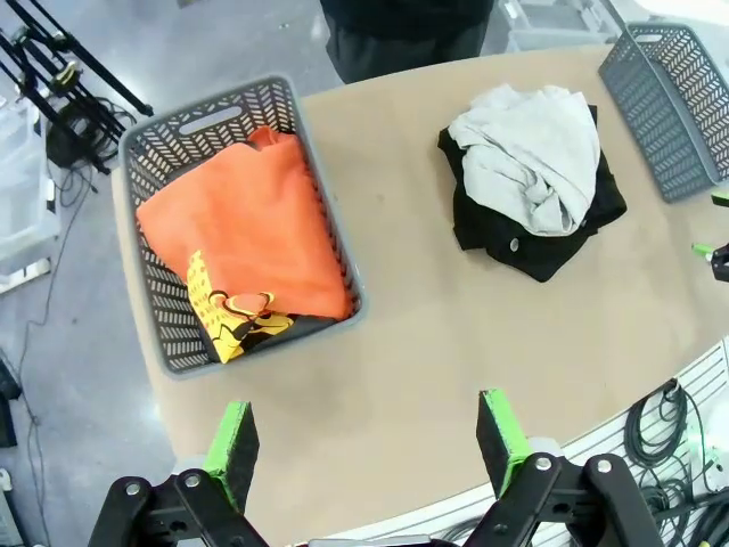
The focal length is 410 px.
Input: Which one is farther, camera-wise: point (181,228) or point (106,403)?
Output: point (106,403)
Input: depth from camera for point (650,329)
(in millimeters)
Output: 526 mm
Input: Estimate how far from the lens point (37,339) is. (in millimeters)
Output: 1365 mm
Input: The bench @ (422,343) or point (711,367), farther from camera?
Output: point (711,367)
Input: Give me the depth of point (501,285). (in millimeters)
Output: 531 mm
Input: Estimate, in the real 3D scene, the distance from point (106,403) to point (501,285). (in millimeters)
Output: 1512 mm
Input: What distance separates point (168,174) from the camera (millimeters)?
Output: 535 mm
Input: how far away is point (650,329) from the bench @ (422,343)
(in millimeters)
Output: 372 mm
